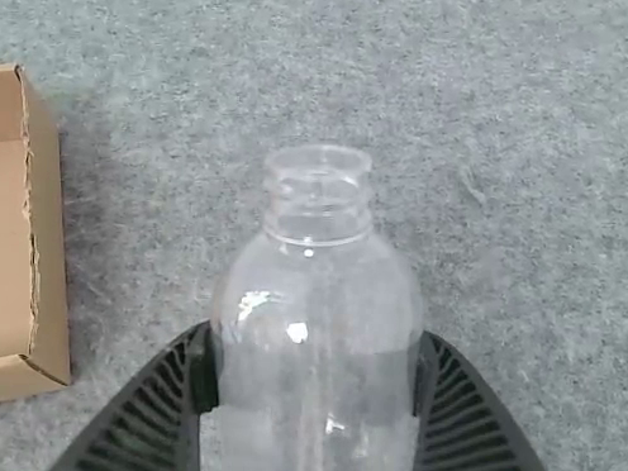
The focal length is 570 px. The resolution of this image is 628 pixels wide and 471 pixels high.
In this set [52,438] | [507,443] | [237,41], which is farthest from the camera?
[237,41]

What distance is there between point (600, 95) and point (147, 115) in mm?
266

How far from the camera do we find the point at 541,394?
10.54 inches

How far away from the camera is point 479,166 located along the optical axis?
321 millimetres

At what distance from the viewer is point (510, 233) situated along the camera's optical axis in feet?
0.993

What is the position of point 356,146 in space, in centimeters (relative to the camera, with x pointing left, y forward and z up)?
(-2.4, 32.6, 5.0)

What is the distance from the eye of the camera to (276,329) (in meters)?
0.123

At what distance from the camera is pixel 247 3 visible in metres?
0.373

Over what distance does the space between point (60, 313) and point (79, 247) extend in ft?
0.145

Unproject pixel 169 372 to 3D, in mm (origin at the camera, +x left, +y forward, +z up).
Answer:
(29, 116, -28)

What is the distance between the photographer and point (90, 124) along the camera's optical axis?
1.088 ft

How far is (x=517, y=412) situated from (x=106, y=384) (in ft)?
0.627

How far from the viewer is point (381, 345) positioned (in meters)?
0.125

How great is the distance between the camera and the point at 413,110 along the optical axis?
0.337 m

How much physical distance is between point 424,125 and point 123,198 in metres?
0.173

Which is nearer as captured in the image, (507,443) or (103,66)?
(507,443)

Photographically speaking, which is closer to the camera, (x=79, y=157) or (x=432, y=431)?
(x=432, y=431)

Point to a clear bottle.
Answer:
[313, 318]
